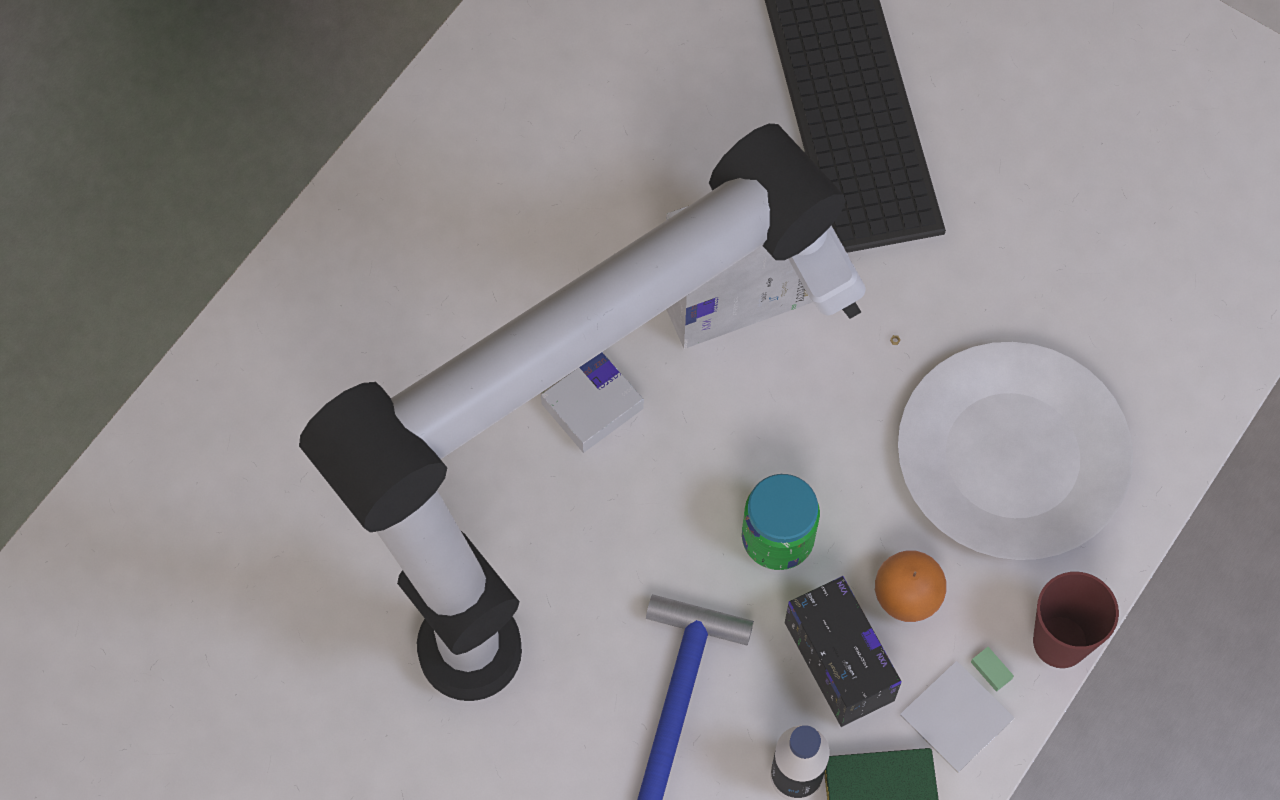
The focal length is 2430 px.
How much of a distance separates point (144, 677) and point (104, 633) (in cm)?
6.6

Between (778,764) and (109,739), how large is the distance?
0.69 metres

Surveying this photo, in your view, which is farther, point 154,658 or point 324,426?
point 154,658

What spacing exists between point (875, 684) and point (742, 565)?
212 mm

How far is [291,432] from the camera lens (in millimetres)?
2640

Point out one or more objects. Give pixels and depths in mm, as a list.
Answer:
- cup [1073, 618]: 2552 mm
- hammer [683, 678]: 2508 mm

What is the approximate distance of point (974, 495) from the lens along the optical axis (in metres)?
2.61

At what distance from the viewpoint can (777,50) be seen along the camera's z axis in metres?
2.83

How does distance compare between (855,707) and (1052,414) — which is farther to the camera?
(1052,414)

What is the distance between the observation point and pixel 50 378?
3.46m

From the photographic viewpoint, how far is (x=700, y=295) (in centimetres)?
256.6

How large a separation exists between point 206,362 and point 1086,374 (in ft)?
3.16

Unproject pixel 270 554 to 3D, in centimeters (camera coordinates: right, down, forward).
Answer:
(-39.3, 16.4, 258.6)

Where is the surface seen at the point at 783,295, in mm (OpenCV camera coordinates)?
(157, -114, 2653)

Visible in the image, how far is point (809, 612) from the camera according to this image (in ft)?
8.16

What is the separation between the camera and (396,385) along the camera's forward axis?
2662 millimetres

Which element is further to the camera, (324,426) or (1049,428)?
(1049,428)

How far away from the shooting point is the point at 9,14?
369.5 centimetres
